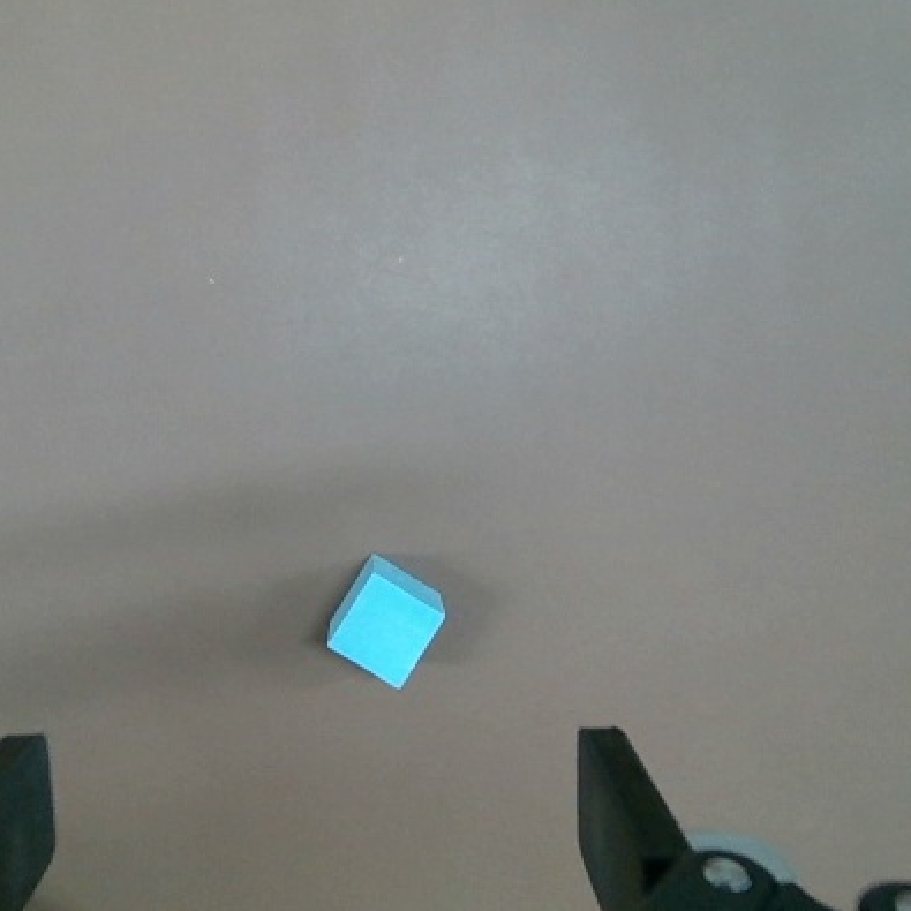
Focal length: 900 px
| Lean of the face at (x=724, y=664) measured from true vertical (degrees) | 90 |
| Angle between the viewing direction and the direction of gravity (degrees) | 9 |
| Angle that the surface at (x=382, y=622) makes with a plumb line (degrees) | 89 |
